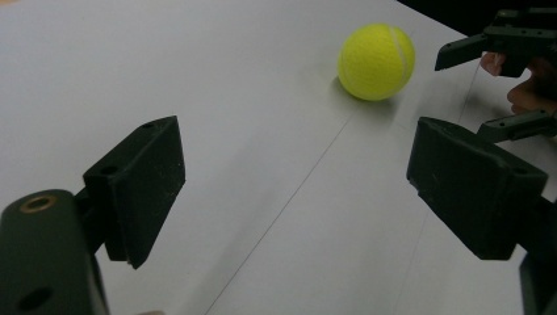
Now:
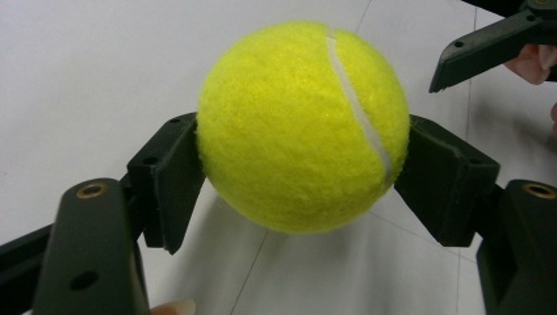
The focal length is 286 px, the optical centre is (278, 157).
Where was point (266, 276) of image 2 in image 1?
[347, 134]
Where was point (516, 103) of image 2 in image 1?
[501, 100]
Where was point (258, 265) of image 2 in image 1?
[344, 130]
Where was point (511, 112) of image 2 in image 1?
[496, 104]
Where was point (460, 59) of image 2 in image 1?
[453, 50]
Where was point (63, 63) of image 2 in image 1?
[252, 34]
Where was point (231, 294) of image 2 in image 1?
[332, 136]
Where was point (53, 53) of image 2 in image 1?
[247, 28]
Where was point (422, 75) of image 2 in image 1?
[440, 74]
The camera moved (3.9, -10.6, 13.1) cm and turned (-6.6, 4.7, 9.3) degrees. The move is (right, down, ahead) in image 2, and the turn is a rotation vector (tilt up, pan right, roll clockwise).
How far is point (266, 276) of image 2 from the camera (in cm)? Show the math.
In image 1: (347, 134)
Lens distortion: small
Corrected for the turn = (347, 134) rotated by (6.6, -4.7, -9.3) degrees = (316, 92)
Disparity in y = 92 - 276 = -184 px
Pixels from centre = 92 - 157 = -65 px
Depth = (focal length · move down - pixels from centre · move ahead) / disparity = (286 · (-10.6) - (-65) · 13.1) / (-184) = (-3031.6 - (-851.5)) / (-184) = -2180.1 / (-184) = 11.8 cm
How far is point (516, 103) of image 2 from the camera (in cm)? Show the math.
In image 1: (501, 100)
Lens distortion: small
Corrected for the turn = (501, 100) rotated by (6.6, -4.7, -9.3) degrees = (458, 36)
Disparity in y = 36 - 103 = -67 px
Pixels from centre = 36 - 157 = -121 px
Depth = (focal length · move down - pixels from centre · move ahead) / disparity = (286 · (-10.6) - (-121) · 13.1) / (-67) = (-3031.6 - (-1585.1)) / (-67) = -1446.5 / (-67) = 21.6 cm
